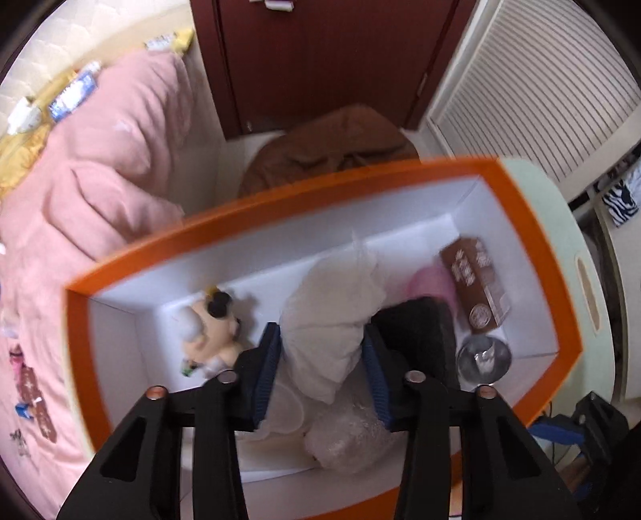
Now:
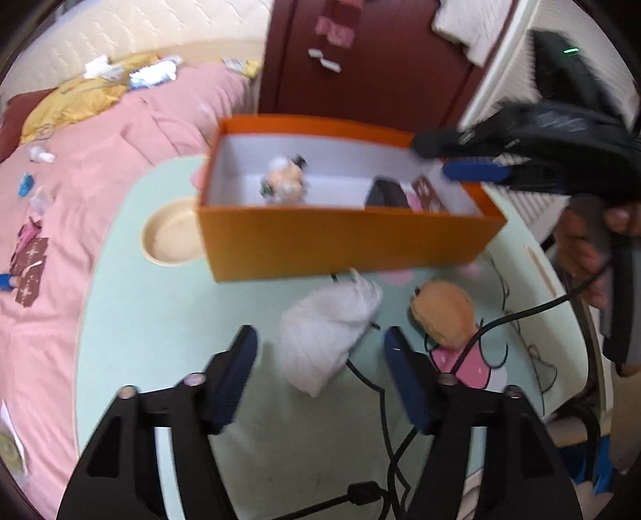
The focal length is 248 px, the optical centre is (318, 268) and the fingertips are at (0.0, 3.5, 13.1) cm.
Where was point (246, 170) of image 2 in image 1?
[160, 303]
